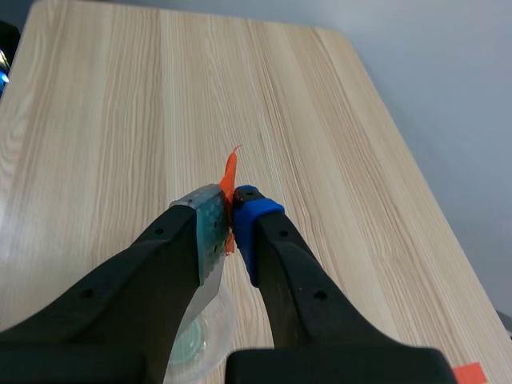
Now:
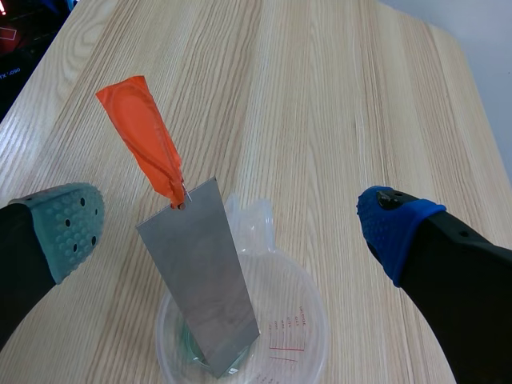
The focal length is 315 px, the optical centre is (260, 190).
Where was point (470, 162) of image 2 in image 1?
[369, 137]
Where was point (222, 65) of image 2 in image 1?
[136, 120]
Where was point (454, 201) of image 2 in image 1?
[359, 173]
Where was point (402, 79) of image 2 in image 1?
[297, 83]
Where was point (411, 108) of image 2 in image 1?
[309, 106]
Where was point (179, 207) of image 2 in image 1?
moved
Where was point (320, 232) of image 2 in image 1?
hidden
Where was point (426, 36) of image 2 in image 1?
[313, 39]
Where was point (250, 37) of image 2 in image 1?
[156, 88]
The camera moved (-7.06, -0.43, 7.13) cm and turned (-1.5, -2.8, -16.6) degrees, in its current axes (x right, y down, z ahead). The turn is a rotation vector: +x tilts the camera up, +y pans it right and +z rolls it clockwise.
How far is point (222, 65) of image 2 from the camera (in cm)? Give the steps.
Match in image 1: (136, 120)
Lens distortion: small
Without the rotation = (136, 120) rotated by (1.5, 2.8, 16.6) degrees = (178, 82)
Disparity in x = 178 - 222 = -44 px
Pixels from centre = 178 - 260 = -82 px
Depth = (focal length · move right - pixels from centre · move ahead) / disparity = (315 · (-7.06) - (-82) · 7.13) / (-44) = (-2223.9 - (-584.66)) / (-44) = -1639.24 / (-44) = 37.3 cm
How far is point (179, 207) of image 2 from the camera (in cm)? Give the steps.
Match in image 1: it moved, so can't triangulate
Estimated depth ≈ 14.3 cm
